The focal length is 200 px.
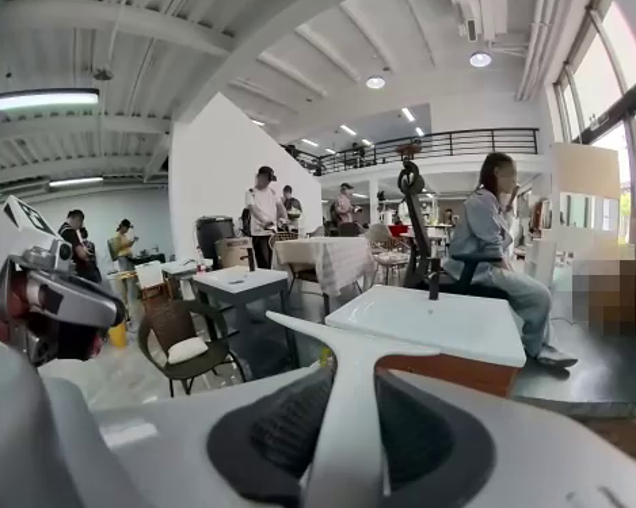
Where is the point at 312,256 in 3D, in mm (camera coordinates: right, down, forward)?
(-43, 20, 1580)

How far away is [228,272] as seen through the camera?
163.0 cm

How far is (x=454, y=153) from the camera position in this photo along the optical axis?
4879mm

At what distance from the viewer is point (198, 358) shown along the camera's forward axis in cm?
112.2

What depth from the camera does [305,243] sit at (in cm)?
161.4

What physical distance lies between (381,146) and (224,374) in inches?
281.65

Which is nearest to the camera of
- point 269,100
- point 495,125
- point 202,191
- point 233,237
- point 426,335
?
point 426,335

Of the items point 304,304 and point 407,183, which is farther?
point 304,304

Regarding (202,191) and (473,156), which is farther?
(473,156)

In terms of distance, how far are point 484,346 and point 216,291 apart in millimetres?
1433

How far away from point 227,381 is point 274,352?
46.7 cm

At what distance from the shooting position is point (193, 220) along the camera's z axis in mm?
2845

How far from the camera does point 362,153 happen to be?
650.4 centimetres

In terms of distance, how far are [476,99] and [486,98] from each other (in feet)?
0.93

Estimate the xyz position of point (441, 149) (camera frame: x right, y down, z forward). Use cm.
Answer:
(352.4, -320.0, 507.4)

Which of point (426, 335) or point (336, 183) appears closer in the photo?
point (426, 335)

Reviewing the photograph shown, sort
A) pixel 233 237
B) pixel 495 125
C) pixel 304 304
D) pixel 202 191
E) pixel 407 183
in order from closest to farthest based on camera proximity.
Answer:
pixel 407 183, pixel 304 304, pixel 202 191, pixel 233 237, pixel 495 125

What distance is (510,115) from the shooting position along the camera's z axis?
141.23 inches

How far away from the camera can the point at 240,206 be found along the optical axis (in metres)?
3.66

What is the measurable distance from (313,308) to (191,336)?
1.12m

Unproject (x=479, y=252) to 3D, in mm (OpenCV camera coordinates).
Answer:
(870, -20, 906)

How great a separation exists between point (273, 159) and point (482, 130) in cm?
561.8

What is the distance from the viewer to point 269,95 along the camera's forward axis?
5.81 meters
